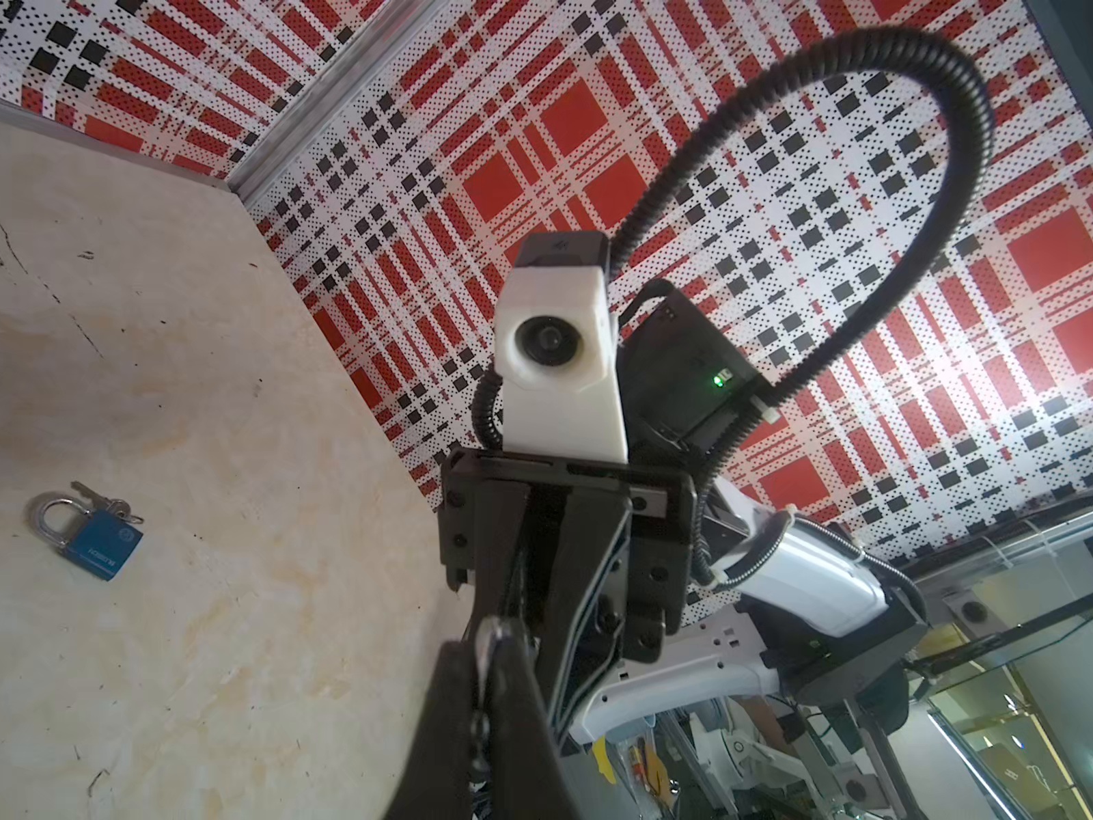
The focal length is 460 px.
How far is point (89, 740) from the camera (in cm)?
27.4
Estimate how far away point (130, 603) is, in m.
0.33
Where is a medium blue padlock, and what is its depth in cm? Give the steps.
Location: (99, 544)
Opposite edges: (66, 556), (103, 496)
Apparent size = sqrt((103 - 66)**2 + (556 - 496)**2) = 70 px
Actual size ~ 4.7 cm
Distance from the camera = focal length * actual size / apparent size = 460 * 4.7 / 70 = 30.9 cm
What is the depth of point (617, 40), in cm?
62.2
